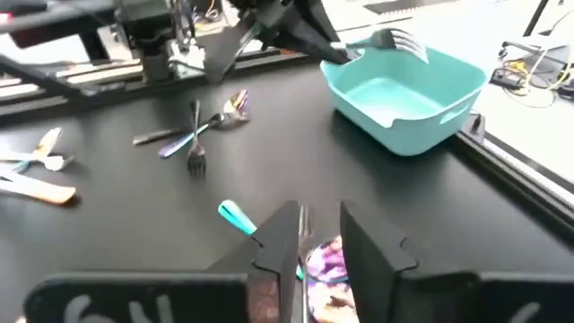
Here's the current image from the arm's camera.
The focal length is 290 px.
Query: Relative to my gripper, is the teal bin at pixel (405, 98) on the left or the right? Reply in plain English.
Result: My answer: right.
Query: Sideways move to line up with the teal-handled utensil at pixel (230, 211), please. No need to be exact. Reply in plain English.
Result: Something like 81 mm to the left.
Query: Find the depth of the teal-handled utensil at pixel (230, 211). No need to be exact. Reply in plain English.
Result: The camera is 335 mm from the teal-handled utensil at pixel (230, 211).
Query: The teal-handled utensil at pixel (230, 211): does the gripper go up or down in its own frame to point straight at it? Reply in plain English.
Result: To aim directly at the teal-handled utensil at pixel (230, 211), the end effector must shift, in its own frame, down.
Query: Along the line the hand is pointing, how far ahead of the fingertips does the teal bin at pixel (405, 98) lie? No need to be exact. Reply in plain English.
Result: Roughly 395 mm ahead of the tips.
